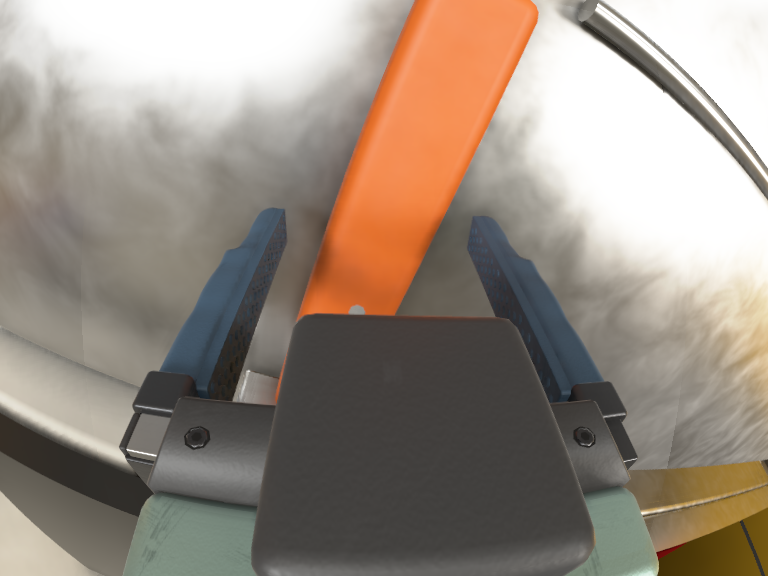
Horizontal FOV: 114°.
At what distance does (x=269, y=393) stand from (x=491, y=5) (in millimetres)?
230

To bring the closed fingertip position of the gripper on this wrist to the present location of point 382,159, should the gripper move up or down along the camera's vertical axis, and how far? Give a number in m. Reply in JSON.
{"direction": "up", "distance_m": 0.021}

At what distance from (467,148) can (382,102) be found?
36 millimetres

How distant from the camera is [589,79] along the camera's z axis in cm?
15.2

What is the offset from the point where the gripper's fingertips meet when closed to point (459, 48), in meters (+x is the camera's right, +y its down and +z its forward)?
(0.028, -0.057, -0.053)

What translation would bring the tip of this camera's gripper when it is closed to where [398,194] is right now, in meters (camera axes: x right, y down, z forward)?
(0.008, -0.010, -0.021)

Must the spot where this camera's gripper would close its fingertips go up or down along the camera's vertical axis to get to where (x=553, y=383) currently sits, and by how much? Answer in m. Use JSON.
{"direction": "down", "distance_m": 0.050}

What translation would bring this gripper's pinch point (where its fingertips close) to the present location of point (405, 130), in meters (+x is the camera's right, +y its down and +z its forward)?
(0.010, -0.031, -0.035)

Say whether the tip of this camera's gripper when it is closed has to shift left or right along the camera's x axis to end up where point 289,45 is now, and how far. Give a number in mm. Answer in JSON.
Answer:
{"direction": "left", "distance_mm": 39}

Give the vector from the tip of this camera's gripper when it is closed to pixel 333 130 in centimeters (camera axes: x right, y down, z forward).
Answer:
(-2.1, -4.7, 0.1)

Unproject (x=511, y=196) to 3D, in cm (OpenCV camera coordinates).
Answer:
(6.6, -4.7, 18.9)

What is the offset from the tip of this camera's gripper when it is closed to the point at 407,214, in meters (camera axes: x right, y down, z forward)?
(0.012, -0.003, -0.016)

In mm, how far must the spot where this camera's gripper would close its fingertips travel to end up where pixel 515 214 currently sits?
79

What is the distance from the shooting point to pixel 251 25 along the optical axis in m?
0.136

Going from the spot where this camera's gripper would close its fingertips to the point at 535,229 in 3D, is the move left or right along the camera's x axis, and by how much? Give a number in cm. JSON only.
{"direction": "right", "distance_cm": 8.6}

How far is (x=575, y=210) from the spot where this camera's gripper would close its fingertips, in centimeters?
11.3

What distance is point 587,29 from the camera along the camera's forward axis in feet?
0.450

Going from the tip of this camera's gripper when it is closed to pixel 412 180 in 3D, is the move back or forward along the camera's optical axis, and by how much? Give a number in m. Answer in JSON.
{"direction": "back", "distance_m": 0.024}

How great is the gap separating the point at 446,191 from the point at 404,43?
0.193ft

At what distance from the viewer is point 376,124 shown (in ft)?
0.431
